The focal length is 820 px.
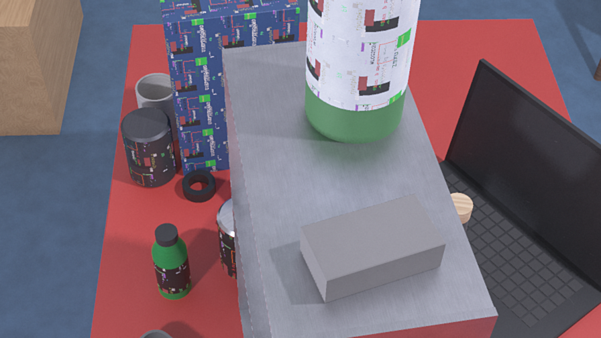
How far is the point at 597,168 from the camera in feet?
3.552

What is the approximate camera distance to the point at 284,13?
1097 mm

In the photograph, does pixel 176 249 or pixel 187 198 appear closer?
pixel 176 249

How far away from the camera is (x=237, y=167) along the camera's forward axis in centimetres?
90.7

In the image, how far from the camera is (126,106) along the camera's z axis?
4.579 feet

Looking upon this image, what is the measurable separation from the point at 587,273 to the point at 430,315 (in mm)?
646

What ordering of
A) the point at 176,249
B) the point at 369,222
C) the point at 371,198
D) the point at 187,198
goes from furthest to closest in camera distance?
the point at 187,198
the point at 176,249
the point at 371,198
the point at 369,222

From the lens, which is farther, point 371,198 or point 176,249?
point 176,249

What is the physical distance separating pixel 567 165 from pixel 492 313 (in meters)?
0.581

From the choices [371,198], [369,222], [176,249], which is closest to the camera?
[369,222]

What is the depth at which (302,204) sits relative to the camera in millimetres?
662

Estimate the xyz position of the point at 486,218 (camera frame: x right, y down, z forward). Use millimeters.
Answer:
(280, 75, 1234)

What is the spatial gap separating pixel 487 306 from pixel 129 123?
749mm

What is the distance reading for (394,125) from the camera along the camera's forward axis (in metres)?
0.713

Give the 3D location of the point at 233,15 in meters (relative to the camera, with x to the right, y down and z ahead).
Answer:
(-0.089, -0.203, 1.082)

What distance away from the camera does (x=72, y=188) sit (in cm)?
207.6

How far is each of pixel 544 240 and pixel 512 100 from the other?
0.215 metres

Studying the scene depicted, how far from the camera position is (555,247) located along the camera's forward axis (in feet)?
3.907

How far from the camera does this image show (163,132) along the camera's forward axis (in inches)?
47.52

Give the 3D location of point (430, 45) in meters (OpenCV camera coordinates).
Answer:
(0.241, -0.230, 1.520)

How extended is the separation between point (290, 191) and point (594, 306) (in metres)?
0.650

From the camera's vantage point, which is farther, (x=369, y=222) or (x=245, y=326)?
(x=245, y=326)

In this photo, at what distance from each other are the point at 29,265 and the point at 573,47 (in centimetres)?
167.7
